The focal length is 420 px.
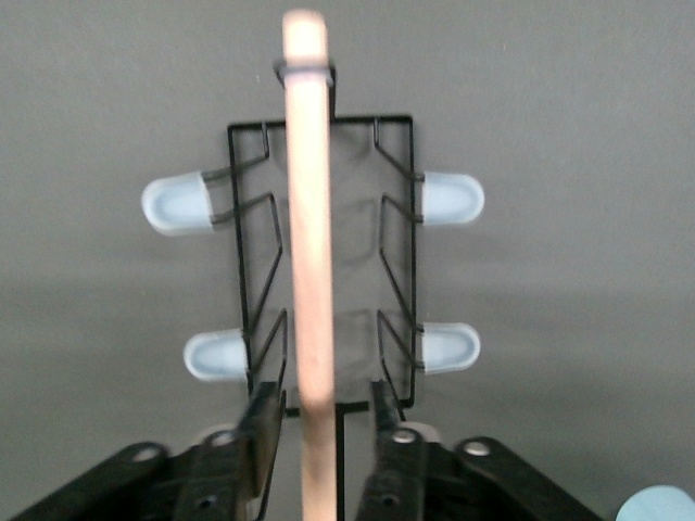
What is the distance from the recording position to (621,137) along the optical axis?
1.061 ft

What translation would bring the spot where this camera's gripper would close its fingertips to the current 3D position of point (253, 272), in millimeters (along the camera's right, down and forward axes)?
(-65, -56, 161)

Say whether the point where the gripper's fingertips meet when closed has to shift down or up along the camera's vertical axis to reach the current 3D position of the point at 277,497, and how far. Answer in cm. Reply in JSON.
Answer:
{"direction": "down", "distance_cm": 14.2}

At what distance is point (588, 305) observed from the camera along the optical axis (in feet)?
1.148

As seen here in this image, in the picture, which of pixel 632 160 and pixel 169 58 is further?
pixel 632 160

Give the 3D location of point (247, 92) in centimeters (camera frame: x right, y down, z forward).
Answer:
(-7.4, -12.3, 29.9)

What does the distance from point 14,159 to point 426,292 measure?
317 millimetres

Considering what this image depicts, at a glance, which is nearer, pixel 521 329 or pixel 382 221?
pixel 382 221

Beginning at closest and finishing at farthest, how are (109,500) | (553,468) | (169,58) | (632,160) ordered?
(109,500) → (169,58) → (632,160) → (553,468)

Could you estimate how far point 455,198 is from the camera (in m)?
0.324

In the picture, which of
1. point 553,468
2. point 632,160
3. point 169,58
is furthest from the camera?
point 553,468

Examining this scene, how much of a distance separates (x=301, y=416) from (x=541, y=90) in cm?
29.1

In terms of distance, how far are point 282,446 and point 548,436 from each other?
235 mm

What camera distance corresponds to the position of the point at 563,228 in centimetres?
33.6

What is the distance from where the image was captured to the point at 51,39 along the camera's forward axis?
0.282 metres

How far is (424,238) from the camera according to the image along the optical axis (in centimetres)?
33.1

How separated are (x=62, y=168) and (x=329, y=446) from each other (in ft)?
0.911

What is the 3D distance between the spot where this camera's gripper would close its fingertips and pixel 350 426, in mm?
212

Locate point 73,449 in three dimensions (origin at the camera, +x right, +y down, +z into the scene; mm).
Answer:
(-229, 152, 343)

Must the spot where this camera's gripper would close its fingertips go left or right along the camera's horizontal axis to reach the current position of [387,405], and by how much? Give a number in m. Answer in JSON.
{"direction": "right", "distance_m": 0.022}

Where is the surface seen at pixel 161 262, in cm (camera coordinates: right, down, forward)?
(-14.4, -0.2, 31.8)

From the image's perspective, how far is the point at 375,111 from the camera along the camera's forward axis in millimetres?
309

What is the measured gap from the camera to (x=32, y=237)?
12.10 inches

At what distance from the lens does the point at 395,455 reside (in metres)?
0.109

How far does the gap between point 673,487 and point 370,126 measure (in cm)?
42.7

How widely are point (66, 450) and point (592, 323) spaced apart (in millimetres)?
450
